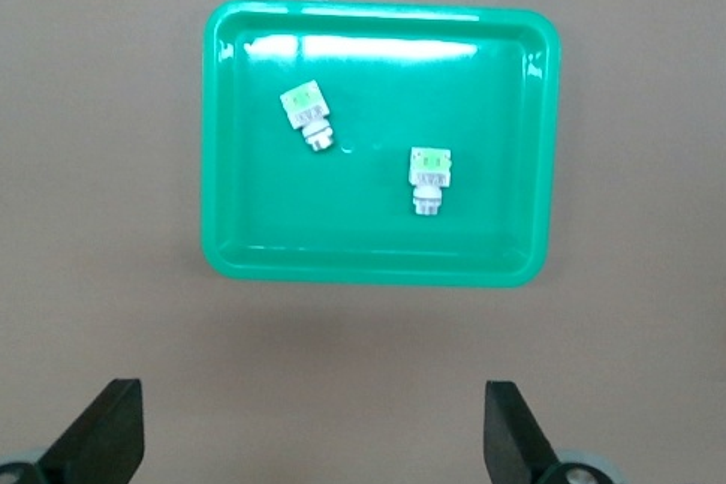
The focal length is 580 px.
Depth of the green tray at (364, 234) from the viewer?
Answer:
Somewhere near 58.1 cm.
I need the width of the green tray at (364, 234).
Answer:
32.9 cm or so.
